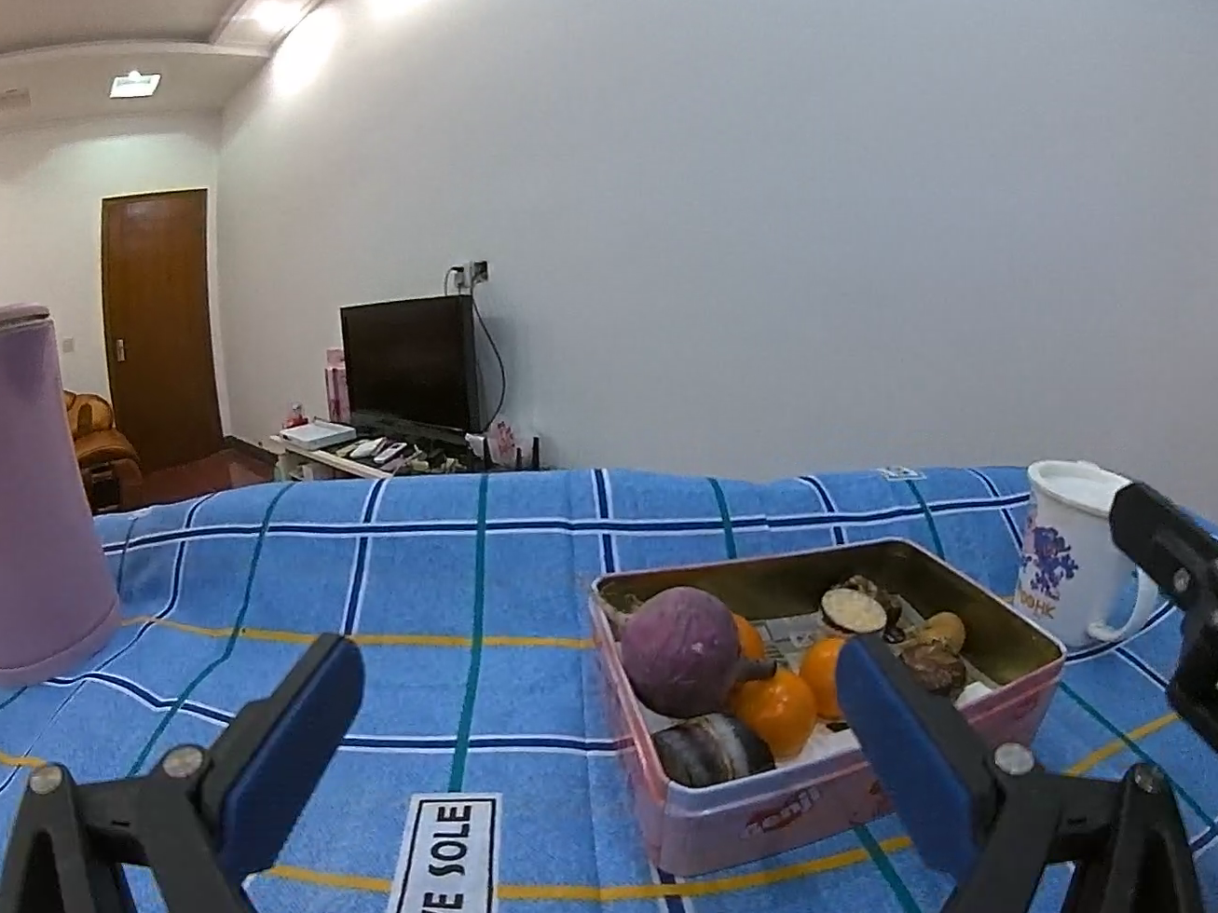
Ranked by vertical place in the image, with rank 1 nearest the top edge, which of the dark monitor at (408,354) or the round purple radish at (677,645) has the lower-numbered rank?
=> The dark monitor.
If the dark monitor at (408,354) were nudged slightly to the right from the camera's view, would the dark monitor at (408,354) and the round purple radish at (677,645) end up closer together or further apart?
=> Closer together.
In this frame rotated by 180 degrees, is the dark monitor at (408,354) to the right or left of the round purple radish at (677,645)?
=> Right.
Which of the dark monitor at (408,354) or the round purple radish at (677,645) survives longer if the picture is cropped upward from its bottom?
=> The dark monitor.
